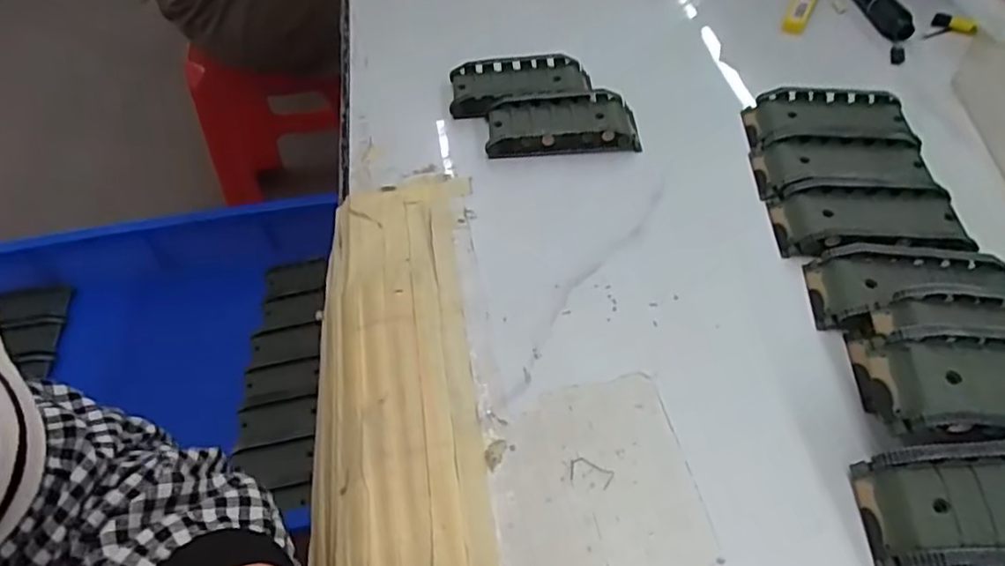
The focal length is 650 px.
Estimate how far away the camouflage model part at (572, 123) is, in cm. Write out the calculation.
Edges: (488, 126), (634, 119)
True span ≈ 9.5 cm
Apparent span = sqrt((634 - 488)^2 + (126 - 119)^2) = 146 px
Distance = focal length * true span / apparent span = 650 * 9.5 / 146 = 42.3 cm
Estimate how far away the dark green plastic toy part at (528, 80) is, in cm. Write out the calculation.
Edges: (452, 92), (588, 75)
True span ≈ 9.4 cm
Apparent span = sqrt((588 - 452)^2 + (92 - 75)^2) = 137 px
Distance = focal length * true span / apparent span = 650 * 9.4 / 137 = 44.6 cm
